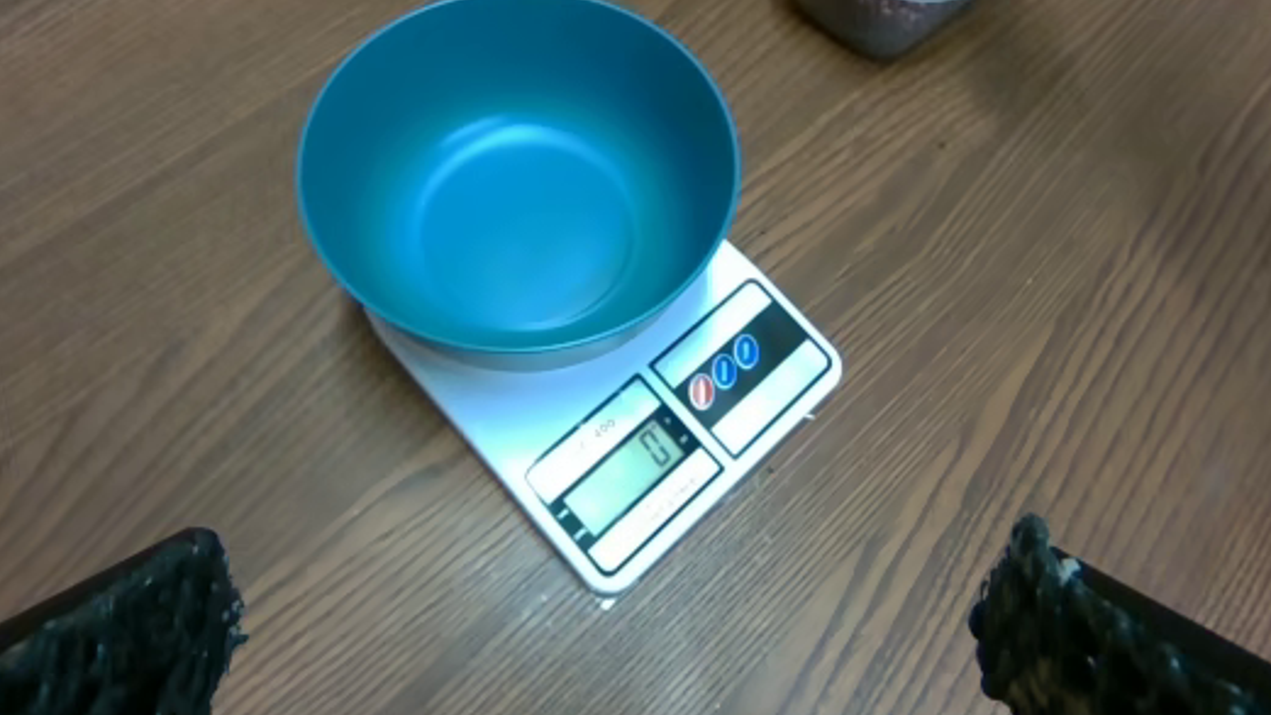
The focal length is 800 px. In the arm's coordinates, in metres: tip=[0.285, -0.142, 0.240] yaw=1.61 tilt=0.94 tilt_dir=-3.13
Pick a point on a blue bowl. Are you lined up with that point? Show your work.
Blue bowl: at (518, 169)
Going straight down, the gripper lands at: (590, 671)
Offset right in the picture ≈ -0.040 m
Offset up in the picture ≈ 0.211 m
Picture right, in the arm's axes = (cos(yaw), sin(yaw)) = (cos(1.61), sin(1.61)) = (-0.039, 0.999)
Picture up, in the arm's axes = (-sin(yaw), cos(yaw)) = (-0.999, -0.039)
Move = offset right × picture right + offset up × picture up = -0.040 × (-0.039, 0.999) + 0.211 × (-0.999, -0.039) = (-0.209, -0.048) m
New position = tip + move = (0.285, -0.142) + (-0.209, -0.048) = (0.076, -0.190) m
Length of the move = √((-0.209)² + (-0.048)²) = 0.214 m
Lined up (within 0.02 m)? 0.214 ≥ 0.02, so no
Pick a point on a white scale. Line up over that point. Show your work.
White scale: at (615, 438)
Going straight down, the gripper lands at: (590, 671)
Offset right in the picture ≈ 0.009 m
Offset up in the picture ≈ 0.090 m
Picture right, in the arm's axes = (cos(yaw), sin(yaw)) = (cos(1.61), sin(1.61)) = (-0.039, 0.999)
Picture up, in the arm's axes = (-sin(yaw), cos(yaw)) = (-0.999, -0.039)
Move = offset right × picture right + offset up × picture up = 0.009 × (-0.039, 0.999) + 0.090 × (-0.999, -0.039) = (-0.090, 0.005) m
New position = tip + move = (0.285, -0.142) + (-0.090, 0.005) = (0.195, -0.137) m
Length of the move = √((-0.090)² + 0.005²) = 0.090 m
Already lined up (within 0.02 m)? 0.090 ≥ 0.02, so no
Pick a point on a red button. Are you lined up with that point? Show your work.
Red button: at (703, 389)
Going straight down, the gripper lands at: (590, 671)
Offset right in the picture ≈ 0.046 m
Offset up in the picture ≈ 0.113 m
Picture right, in the arm's axes = (cos(yaw), sin(yaw)) = (cos(1.61), sin(1.61)) = (-0.039, 0.999)
Picture up, in the arm's axes = (-sin(yaw), cos(yaw)) = (-0.999, -0.039)
Move = offset right × picture right + offset up × picture up = 0.046 × (-0.039, 0.999) + 0.113 × (-0.999, -0.039) = (-0.115, 0.042) m
New position = tip + move = (0.285, -0.142) + (-0.115, 0.042) = (0.170, -0.100) m
Length of the move = √((-0.115)² + 0.042²) = 0.122 m
Lined up (within 0.02 m)? 0.122 ≥ 0.02, so no
